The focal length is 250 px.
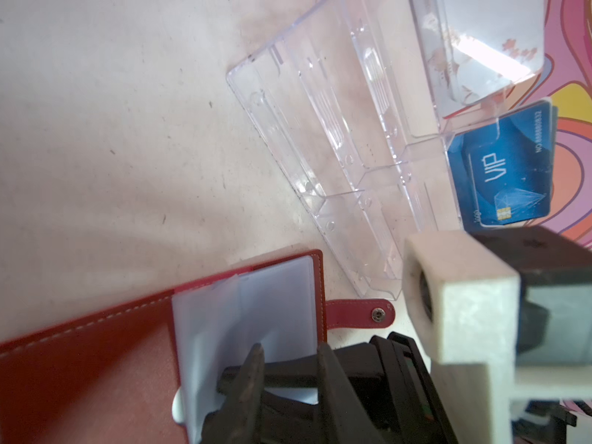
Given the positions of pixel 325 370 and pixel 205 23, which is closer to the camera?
pixel 325 370

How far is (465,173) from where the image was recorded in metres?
0.178

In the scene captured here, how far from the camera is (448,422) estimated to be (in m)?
0.103

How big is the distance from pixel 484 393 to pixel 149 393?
0.125 meters

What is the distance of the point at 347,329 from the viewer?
217 mm

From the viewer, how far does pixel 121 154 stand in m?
0.096

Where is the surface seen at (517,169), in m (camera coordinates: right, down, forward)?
(0.149, -0.033, 0.170)

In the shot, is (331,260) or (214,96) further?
(331,260)

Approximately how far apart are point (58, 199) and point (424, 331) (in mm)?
131

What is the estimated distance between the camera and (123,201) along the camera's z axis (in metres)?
0.098

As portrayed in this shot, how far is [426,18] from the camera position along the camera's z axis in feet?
0.424

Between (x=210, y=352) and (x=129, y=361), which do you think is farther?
(x=210, y=352)

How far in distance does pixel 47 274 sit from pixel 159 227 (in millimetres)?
38

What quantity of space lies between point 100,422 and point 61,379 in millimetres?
23

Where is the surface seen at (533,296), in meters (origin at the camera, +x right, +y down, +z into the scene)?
(0.058, 0.017, 0.061)

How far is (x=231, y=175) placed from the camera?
130mm

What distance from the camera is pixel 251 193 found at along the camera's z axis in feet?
0.460
